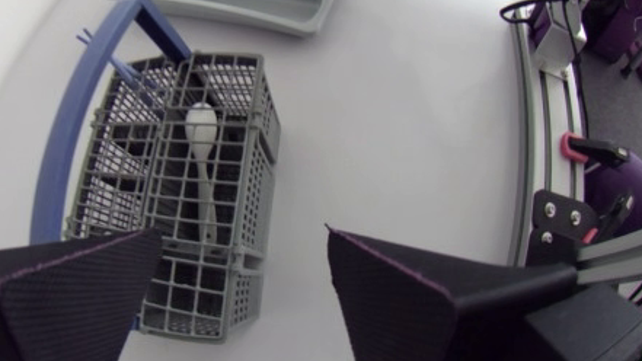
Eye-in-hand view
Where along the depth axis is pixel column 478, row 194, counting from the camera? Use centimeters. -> About 33.2 cm from the camera.
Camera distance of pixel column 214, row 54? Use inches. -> About 9.6 in from the camera.
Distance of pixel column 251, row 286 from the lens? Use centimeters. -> About 26.2 cm.
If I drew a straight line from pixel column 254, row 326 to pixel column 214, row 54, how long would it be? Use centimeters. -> They're about 25.6 cm apart.
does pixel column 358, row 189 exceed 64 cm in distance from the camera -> nope
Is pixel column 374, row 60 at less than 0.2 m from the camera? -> nope
